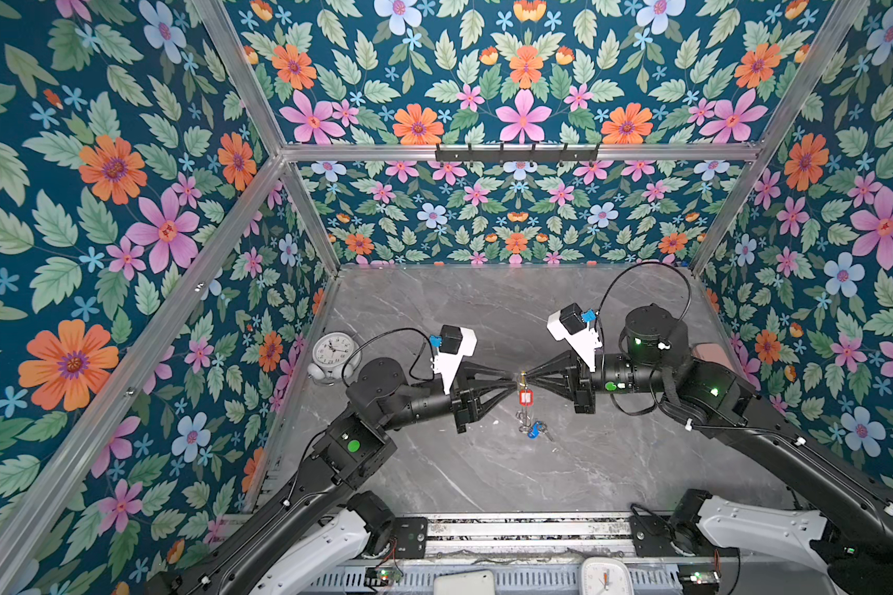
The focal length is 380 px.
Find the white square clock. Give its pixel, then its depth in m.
(599, 575), 0.692 m
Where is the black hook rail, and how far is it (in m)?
(500, 156), 0.933 m
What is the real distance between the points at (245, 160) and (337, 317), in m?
0.455
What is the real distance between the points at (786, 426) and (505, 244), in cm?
88.3
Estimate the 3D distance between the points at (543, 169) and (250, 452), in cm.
98.7
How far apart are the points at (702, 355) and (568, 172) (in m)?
0.598
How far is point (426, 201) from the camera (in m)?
1.087
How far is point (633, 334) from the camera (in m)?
0.473
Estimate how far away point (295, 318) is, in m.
1.068
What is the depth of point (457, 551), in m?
0.742
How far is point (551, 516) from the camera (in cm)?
78.4
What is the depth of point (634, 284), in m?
1.191
